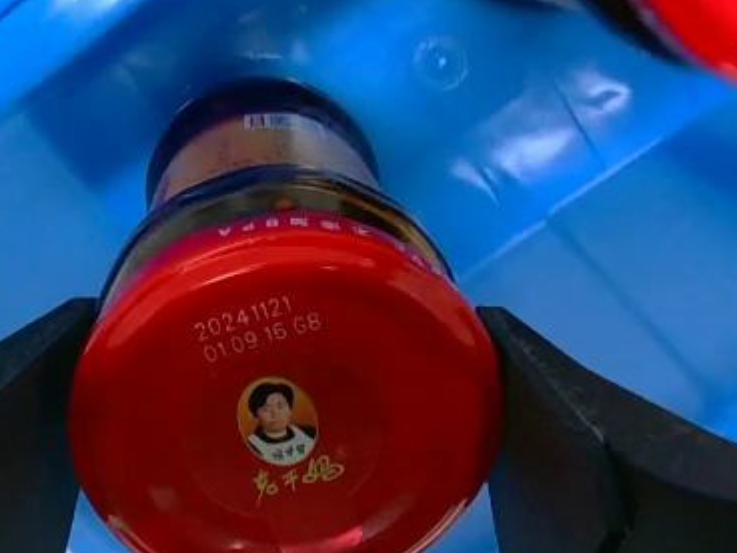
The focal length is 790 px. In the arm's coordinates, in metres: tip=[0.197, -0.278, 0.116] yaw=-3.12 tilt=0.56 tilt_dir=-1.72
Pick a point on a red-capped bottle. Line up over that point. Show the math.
Red-capped bottle: at (281, 395)
Where the gripper would land: (287, 322)
Error right in the picture ≈ -0.004 m
Error up in the picture ≈ 0.009 m (measured in the arm's xy plane; from this camera angle, the point appears below the landing spot)
Picture right, in the arm's axes = (cos(yaw), sin(yaw)) = (cos(-3.12), sin(-3.12)) = (-1.000, -0.022)
Picture up, in the arm's axes = (-sin(yaw), cos(yaw)) = (0.022, -1.000)
Move = error right * picture right + error up * picture up = -0.004 * (-1.000, -0.022) + 0.009 * (0.022, -1.000) = (0.004, -0.009) m
Goal = tip + move = (0.197, -0.278) + (0.004, -0.009) = (0.201, -0.287) m
Distance to move = sqrt(0.004^2 + (-0.009)^2) = 0.010 m
Lined up before the move (within 0.02 m)? 0.010 < 0.02, so yes
